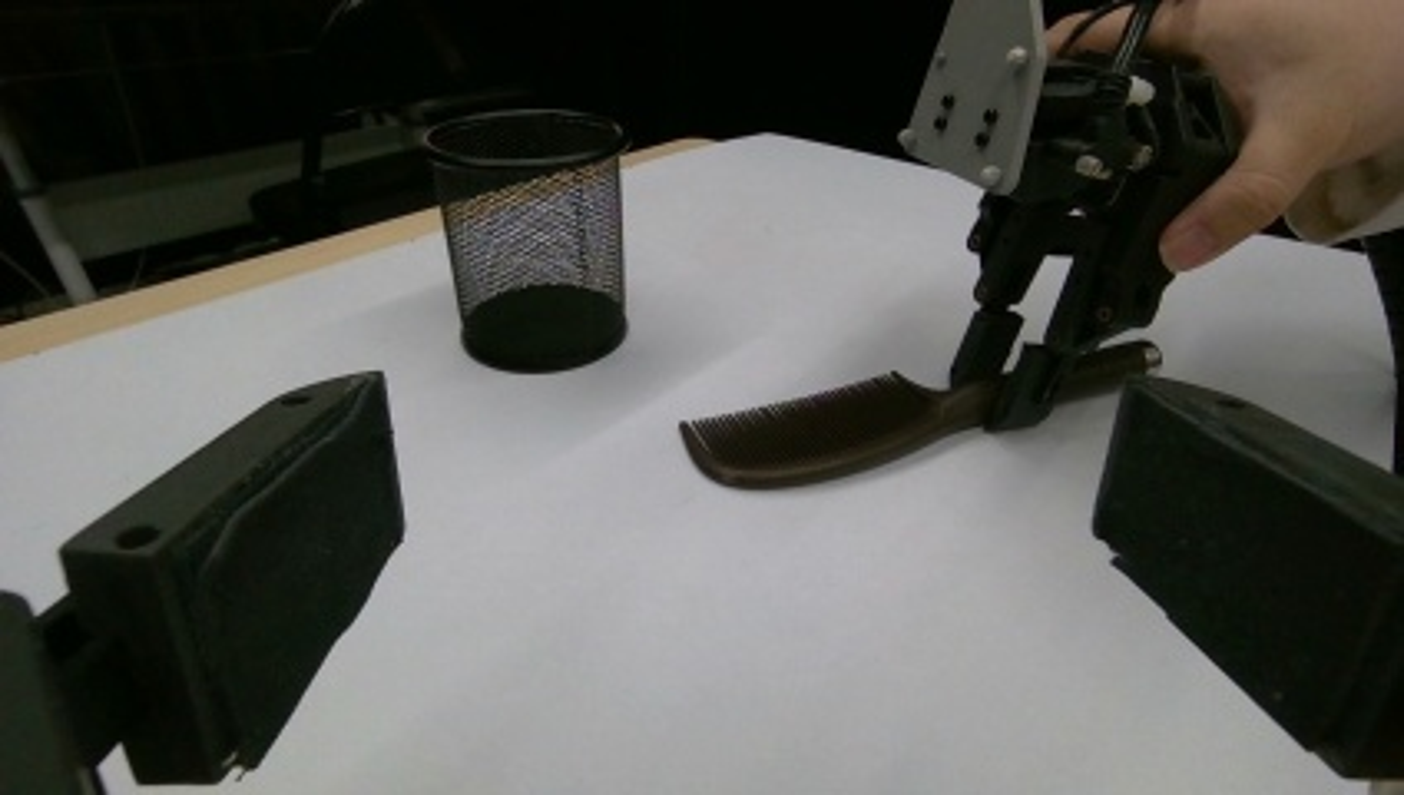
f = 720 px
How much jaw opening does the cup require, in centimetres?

Close to 7.5 centimeters.

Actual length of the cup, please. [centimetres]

It comes to about 12.4 centimeters.

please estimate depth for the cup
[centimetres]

I'd say 27.8 centimeters.

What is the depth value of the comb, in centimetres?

I'd say 29.0 centimeters.

